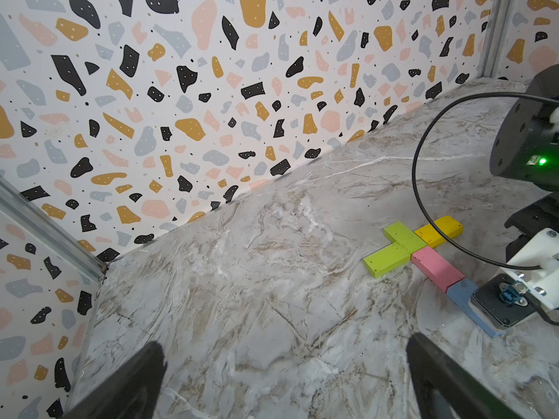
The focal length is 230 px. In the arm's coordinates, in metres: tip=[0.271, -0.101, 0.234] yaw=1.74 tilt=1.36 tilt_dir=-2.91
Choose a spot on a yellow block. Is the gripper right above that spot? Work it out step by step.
Yellow block: at (450, 226)
Spot straight below the gripper: below the image
Gap right in the image ≈ 0.215 m
Gap up in the image ≈ 0.224 m
Image right, in the arm's axes = (cos(yaw), sin(yaw)) = (cos(1.74), sin(1.74)) = (-0.168, 0.986)
Image up, in the arm's axes = (-sin(yaw), cos(yaw)) = (-0.986, -0.168)
Move = gap right · image right + gap up · image up = 0.215 · (-0.168, 0.986) + 0.224 · (-0.986, -0.168) = (-0.257, 0.174) m
New position = tip + move = (0.271, -0.101) + (-0.257, 0.174) = (0.014, 0.073) m
Distance to move = √((-0.257)² + 0.174²) = 0.310 m
Lined up (within 0.02 m)? 0.310 ≥ 0.02, so no
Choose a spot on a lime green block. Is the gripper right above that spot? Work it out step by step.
Lime green block: at (389, 258)
Spot straight below the gripper: below the image
Gap right in the image ≈ 0.114 m
Gap up in the image ≈ 0.187 m
Image right, in the arm's axes = (cos(yaw), sin(yaw)) = (cos(1.74), sin(1.74)) = (-0.168, 0.986)
Image up, in the arm's axes = (-sin(yaw), cos(yaw)) = (-0.986, -0.168)
Move = gap right · image right + gap up · image up = 0.114 · (-0.168, 0.986) + 0.187 · (-0.986, -0.168) = (-0.204, 0.081) m
New position = tip + move = (0.271, -0.101) + (-0.204, 0.081) = (0.067, -0.020) m
Distance to move = √((-0.204)² + 0.081²) = 0.219 m
Lined up (within 0.02 m)? 0.219 ≥ 0.02, so no
